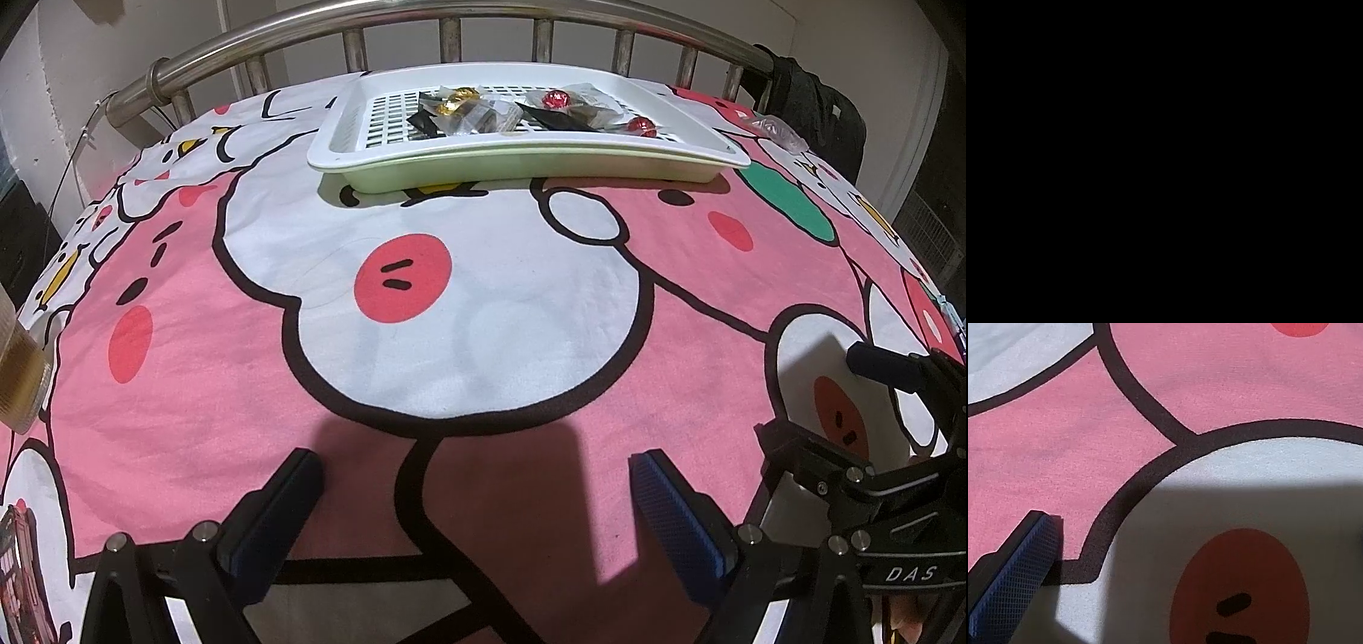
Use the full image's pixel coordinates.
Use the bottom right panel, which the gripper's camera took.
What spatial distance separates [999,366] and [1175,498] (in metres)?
0.11

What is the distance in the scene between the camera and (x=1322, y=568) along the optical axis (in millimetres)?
107

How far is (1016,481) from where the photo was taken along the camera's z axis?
132 mm

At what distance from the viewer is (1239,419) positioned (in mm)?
133

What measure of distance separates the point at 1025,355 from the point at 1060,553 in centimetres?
9.9

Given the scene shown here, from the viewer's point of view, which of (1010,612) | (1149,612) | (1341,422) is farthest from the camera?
(1341,422)

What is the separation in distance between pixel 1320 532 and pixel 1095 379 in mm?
107

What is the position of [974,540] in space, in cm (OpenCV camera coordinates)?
(-7.1, 2.4, 12.2)

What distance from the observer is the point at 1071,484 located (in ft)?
0.42

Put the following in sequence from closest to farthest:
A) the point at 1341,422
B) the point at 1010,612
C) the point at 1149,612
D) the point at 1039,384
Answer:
1. the point at 1010,612
2. the point at 1149,612
3. the point at 1341,422
4. the point at 1039,384

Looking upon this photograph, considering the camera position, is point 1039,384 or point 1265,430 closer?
point 1265,430

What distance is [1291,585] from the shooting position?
106 millimetres

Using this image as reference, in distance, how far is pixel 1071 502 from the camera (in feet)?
0.41

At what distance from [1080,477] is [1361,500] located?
0.327 feet

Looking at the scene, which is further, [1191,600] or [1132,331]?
[1132,331]

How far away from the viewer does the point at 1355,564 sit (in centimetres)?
10.5

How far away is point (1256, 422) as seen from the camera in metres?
0.13

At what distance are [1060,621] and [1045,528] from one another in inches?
1.19

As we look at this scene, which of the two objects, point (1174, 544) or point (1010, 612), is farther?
point (1174, 544)

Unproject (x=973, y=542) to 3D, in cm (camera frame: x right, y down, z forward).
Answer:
(-7.1, 2.5, 12.2)

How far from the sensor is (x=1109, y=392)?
0.476 feet

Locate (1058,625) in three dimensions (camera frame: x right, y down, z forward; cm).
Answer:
(-3.5, 4.6, 10.8)

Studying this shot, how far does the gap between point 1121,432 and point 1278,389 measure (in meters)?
0.07
